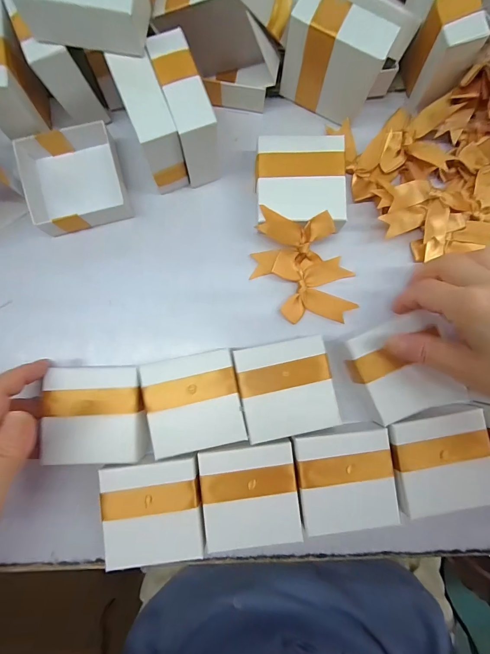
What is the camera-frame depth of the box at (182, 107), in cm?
24.4
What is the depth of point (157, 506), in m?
0.233
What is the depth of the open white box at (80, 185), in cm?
26.8
